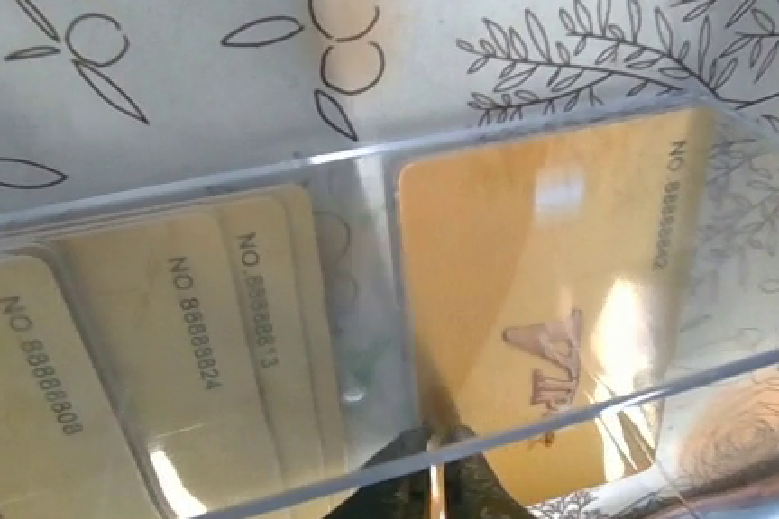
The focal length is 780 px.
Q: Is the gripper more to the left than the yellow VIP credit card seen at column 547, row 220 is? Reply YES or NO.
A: YES
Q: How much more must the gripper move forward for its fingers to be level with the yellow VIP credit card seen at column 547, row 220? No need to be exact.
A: 2 centimetres
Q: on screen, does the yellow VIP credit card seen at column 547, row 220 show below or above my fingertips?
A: above
